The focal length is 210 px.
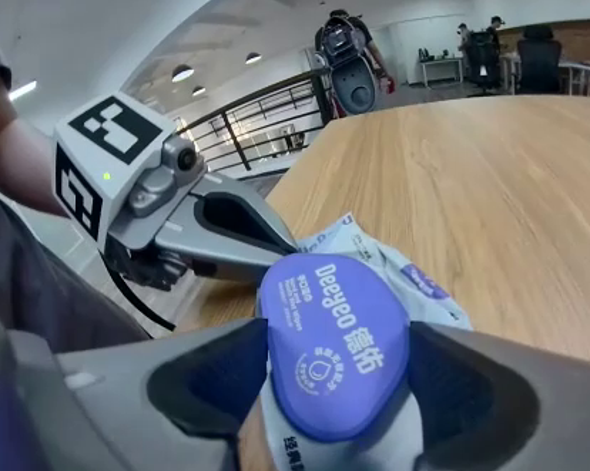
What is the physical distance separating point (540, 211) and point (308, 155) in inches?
15.10

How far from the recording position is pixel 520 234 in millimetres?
112

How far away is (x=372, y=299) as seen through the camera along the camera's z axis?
113 millimetres

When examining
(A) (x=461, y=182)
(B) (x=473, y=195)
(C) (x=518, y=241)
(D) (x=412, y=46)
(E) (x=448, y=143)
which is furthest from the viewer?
(D) (x=412, y=46)

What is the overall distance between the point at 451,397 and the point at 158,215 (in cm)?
19.3

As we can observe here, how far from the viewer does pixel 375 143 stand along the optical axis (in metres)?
0.34

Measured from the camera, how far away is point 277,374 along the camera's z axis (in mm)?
107

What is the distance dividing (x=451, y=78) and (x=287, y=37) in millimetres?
4237

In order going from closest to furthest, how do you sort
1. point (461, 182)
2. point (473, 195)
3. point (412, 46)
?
point (473, 195), point (461, 182), point (412, 46)

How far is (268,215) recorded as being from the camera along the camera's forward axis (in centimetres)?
18.8

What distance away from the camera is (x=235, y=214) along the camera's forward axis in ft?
0.63

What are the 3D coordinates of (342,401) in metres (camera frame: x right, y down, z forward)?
(0.019, 0.082, 0.090)

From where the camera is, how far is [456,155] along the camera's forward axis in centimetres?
22.2

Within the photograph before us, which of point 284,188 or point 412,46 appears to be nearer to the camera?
point 284,188

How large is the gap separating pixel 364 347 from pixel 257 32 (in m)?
6.26

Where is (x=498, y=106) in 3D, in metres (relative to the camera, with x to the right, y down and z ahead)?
(0.451, -0.295, 0.298)

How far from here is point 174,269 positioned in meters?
0.18

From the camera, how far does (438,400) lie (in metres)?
0.07

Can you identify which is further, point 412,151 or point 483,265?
point 412,151

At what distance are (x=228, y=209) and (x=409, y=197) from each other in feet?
0.59

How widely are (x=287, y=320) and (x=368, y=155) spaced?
290mm

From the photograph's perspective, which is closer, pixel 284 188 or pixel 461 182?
pixel 461 182

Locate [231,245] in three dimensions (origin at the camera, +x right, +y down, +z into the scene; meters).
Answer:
(-0.045, 0.007, 0.156)
